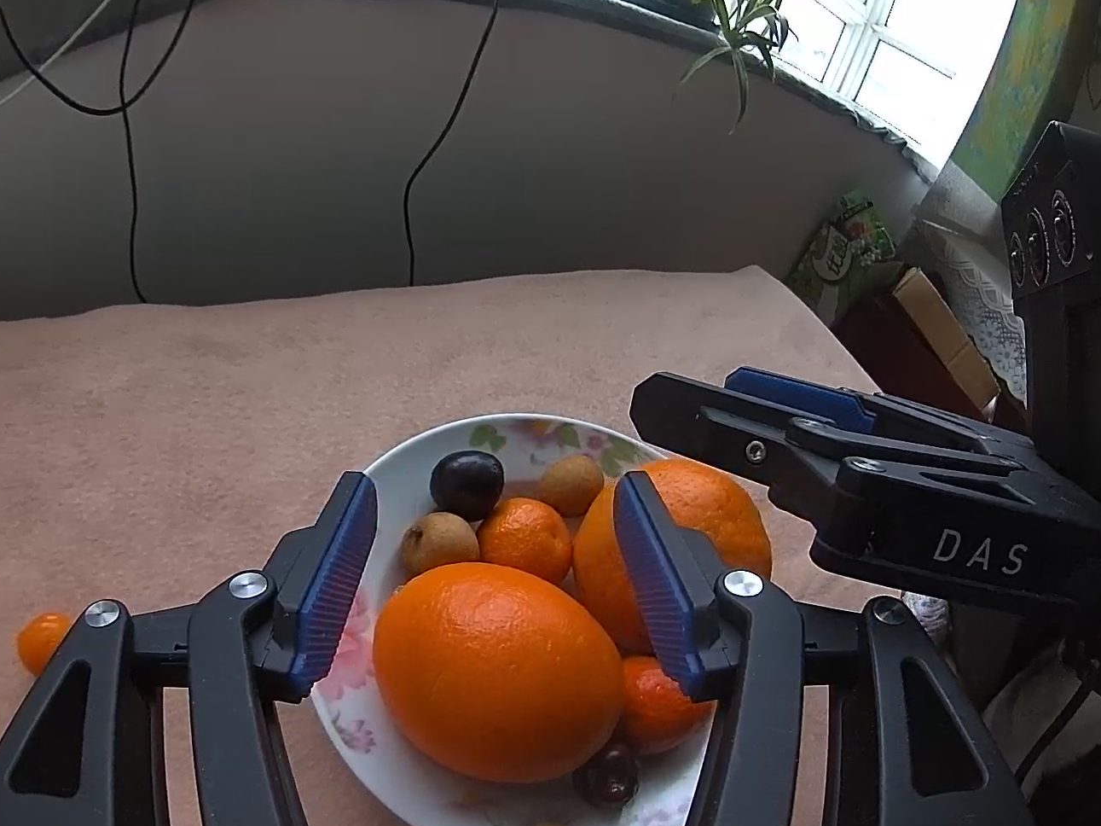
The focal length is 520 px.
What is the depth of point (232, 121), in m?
0.316
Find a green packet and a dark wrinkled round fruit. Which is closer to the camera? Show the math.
Green packet: at (844, 263), depth ≈ 70.5 cm
Dark wrinkled round fruit: at (470, 479), depth ≈ 18.2 cm
Comparison: 18.2 < 70.5
Answer: dark wrinkled round fruit
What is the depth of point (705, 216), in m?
0.601
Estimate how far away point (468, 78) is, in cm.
35.1
